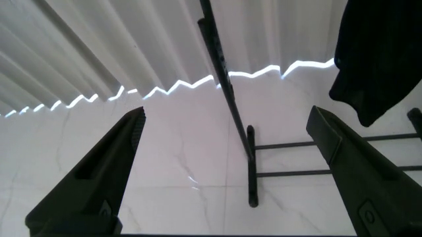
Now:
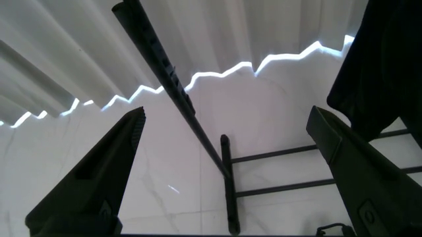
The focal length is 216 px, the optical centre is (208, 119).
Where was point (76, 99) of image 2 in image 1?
[122, 87]
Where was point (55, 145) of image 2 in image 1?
[104, 124]
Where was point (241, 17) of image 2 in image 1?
[274, 26]
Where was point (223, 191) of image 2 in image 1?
[246, 172]
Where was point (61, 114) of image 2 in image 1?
[109, 99]
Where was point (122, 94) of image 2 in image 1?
[162, 86]
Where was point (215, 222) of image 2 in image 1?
[237, 196]
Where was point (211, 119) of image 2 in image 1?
[240, 112]
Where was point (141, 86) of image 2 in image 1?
[179, 81]
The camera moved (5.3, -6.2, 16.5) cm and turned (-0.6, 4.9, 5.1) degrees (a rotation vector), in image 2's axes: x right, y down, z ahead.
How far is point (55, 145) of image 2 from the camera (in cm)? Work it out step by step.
In image 1: (104, 124)
Lens distortion: small
With the camera's turn undone = (104, 124) rotated by (0.6, -4.9, -5.1) degrees = (81, 132)
Disparity in x = 81 - 55 = 26 px
Pixels from centre = 81 - 208 = -127 px
Depth = (focal length × move right - pixels from centre × move ahead) / disparity = (216 × 5.3 - (-127) × 16.5) / 26 = (1144.8 - (-2095.5)) / 26 = 3240.3 / 26 = 124.6 cm
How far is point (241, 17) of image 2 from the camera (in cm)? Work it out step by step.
In image 1: (274, 26)
Lens distortion: small
With the camera's turn undone = (274, 26) rotated by (0.6, -4.9, -5.1) degrees = (246, 21)
Disparity in x = 246 - 241 = 5 px, too small to triangulate
Estimated depth ≈ 89.9 cm
